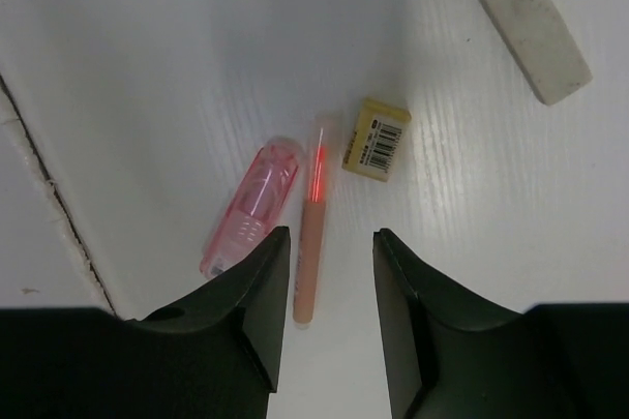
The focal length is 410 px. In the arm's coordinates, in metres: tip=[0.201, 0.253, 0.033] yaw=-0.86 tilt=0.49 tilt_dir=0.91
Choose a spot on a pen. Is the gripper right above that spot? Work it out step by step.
Pen: pixel (325, 139)
Where the gripper would land: (343, 179)
Gap right in the image ≈ -0.009 m
Gap up in the image ≈ 0.021 m
Image right, in the arm's axes = (cos(yaw), sin(yaw)) = (cos(-0.86), sin(-0.86)) = (0.652, -0.758)
Image up, in the arm's axes = (-sin(yaw), cos(yaw)) = (0.758, 0.652)
Move = gap right × image right + gap up × image up = -0.009 × (0.652, -0.758) + 0.021 × (0.758, 0.652) = (0.010, 0.021) m
Target = tip + move = (0.201, 0.253) + (0.010, 0.021) = (0.211, 0.274) m
Length of the move = √(0.010² + 0.021²) = 0.023 m
Lined up (within 0.02 m)? 0.023 ≥ 0.02, so no
